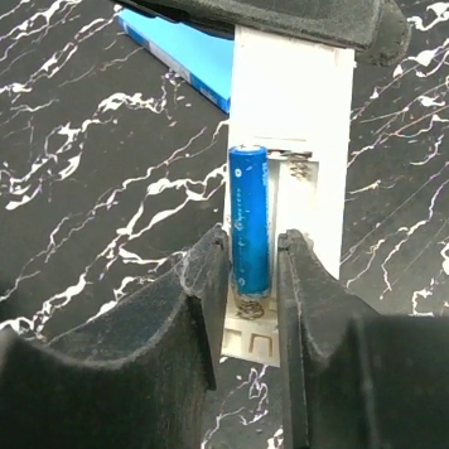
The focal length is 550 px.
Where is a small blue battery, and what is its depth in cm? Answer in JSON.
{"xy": [249, 220], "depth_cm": 13.9}
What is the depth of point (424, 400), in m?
0.04
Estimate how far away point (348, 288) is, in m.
0.42
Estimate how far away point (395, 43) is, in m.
0.16
